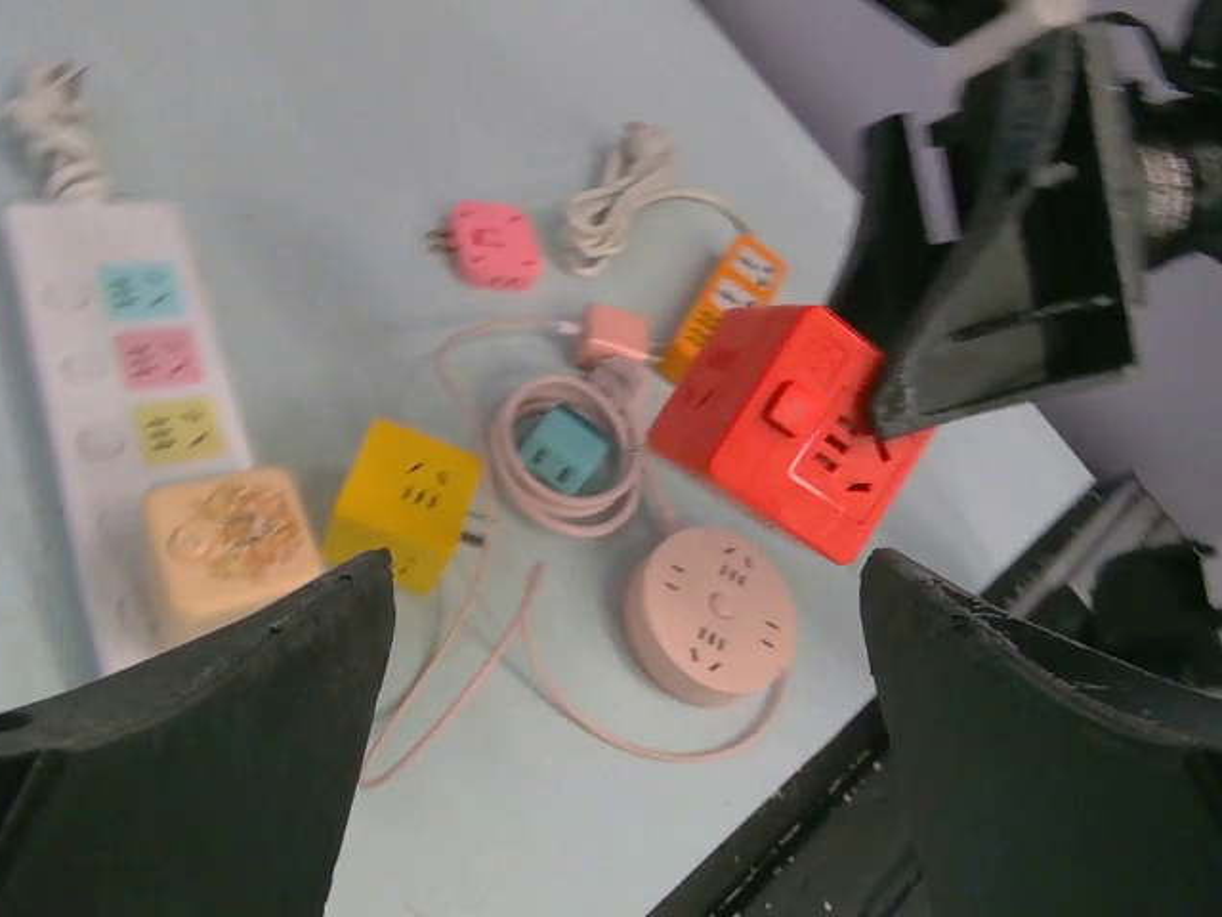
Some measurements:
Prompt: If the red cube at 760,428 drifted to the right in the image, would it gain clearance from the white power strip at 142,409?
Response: yes

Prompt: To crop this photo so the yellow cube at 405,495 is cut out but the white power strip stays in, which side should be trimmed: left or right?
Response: right

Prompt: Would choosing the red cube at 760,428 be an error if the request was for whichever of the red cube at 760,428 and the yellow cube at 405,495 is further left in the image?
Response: yes

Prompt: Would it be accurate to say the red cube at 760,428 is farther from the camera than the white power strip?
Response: no

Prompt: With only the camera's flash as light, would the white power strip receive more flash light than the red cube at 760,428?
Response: no

